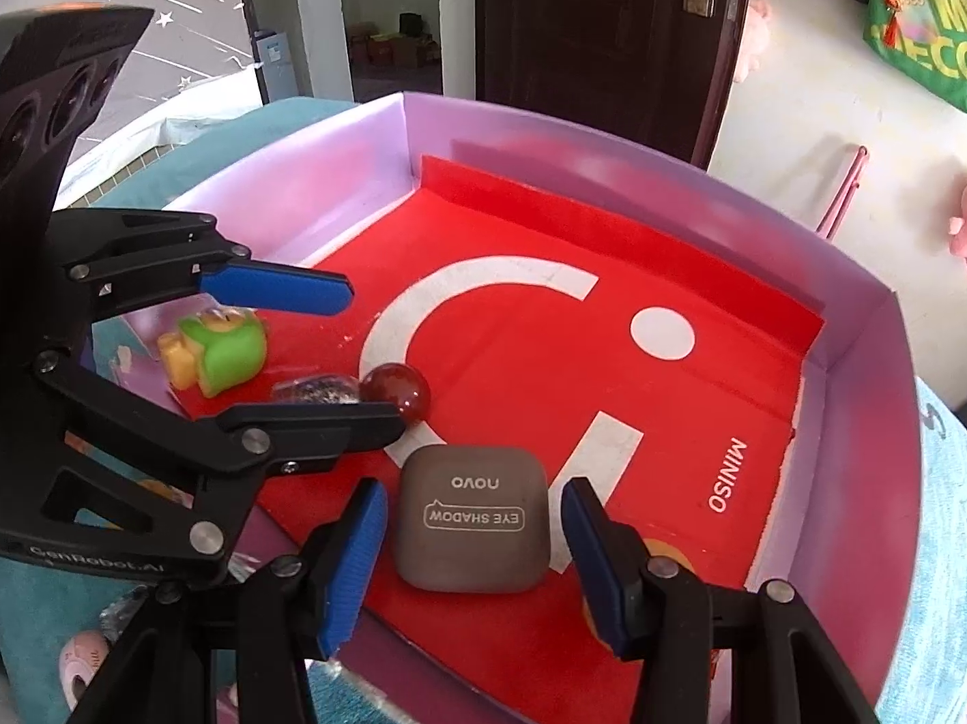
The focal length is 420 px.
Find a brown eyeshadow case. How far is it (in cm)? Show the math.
Position in the image: (472, 519)
Edge pixels: (396, 516), (548, 522)
Apparent size = sqrt((548 - 396)**2 + (522 - 516)**2) = 152 px
Actual size ~ 4.6 cm
Depth = focal length * actual size / apparent size = 420 * 4.6 / 152 = 12.7 cm
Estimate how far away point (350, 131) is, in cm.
21.4
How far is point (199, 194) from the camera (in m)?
0.16
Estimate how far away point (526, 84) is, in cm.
91.9
